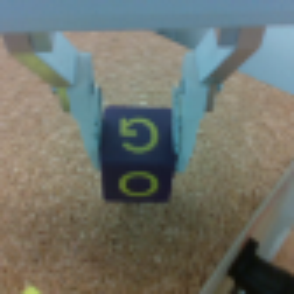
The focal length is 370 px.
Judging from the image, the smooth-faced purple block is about 0.050 m long.
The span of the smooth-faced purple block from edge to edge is 0.034 m.
